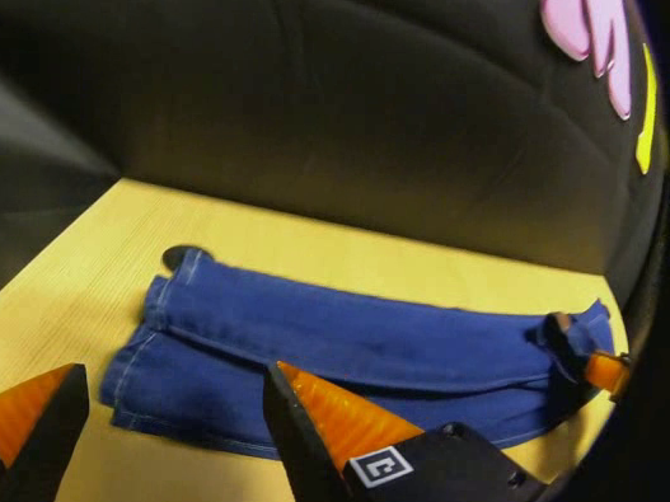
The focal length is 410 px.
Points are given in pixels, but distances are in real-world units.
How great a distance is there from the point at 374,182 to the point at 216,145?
17.3cm

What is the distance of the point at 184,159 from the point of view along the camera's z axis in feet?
1.321

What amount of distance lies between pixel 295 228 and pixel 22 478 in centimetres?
42.0

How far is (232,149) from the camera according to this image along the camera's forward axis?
0.392 m

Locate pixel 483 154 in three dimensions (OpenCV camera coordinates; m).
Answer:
(0.163, -0.103, 0.398)

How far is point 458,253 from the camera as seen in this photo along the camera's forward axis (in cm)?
53.7

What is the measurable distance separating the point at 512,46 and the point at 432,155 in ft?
0.494

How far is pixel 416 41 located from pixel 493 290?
13.59 inches

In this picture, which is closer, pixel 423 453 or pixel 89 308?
pixel 423 453

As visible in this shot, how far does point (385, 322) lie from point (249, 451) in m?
0.175

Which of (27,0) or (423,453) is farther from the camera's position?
(27,0)

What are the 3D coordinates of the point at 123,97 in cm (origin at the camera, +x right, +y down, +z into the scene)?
(-19.7, -17.0, 32.6)

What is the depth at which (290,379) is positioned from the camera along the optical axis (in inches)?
6.04

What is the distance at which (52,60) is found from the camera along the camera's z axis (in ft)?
0.905

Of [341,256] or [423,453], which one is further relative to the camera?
[341,256]

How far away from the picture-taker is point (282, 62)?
12.17 inches

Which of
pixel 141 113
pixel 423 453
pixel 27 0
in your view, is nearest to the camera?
pixel 423 453

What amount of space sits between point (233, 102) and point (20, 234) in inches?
12.30

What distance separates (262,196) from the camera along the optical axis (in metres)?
0.455

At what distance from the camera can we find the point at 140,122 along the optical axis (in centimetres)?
35.4

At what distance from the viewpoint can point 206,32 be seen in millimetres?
279

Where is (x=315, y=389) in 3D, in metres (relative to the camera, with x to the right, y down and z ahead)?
(-0.003, 0.058, 0.146)

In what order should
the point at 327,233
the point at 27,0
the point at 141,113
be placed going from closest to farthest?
the point at 27,0 → the point at 141,113 → the point at 327,233
